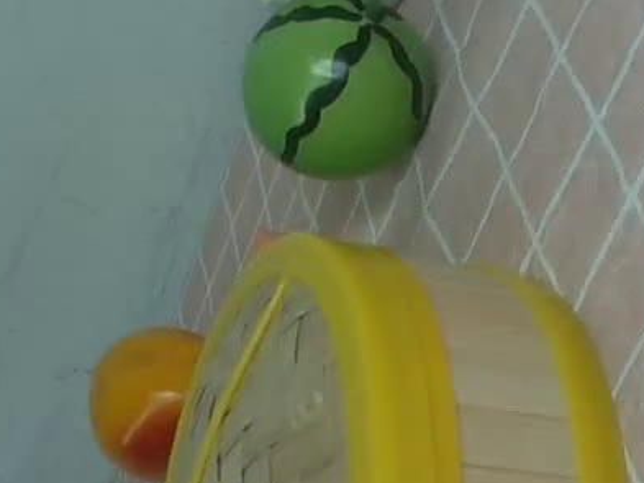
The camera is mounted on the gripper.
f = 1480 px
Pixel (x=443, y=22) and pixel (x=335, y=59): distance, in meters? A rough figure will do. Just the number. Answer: 0.06
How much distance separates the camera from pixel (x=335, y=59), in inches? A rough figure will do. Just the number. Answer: 23
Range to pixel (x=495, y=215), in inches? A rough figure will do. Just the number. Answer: 21
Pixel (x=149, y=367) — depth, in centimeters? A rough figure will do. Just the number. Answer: 77
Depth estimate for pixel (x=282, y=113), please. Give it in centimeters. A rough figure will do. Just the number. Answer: 59
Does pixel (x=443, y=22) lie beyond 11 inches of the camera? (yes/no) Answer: Yes.
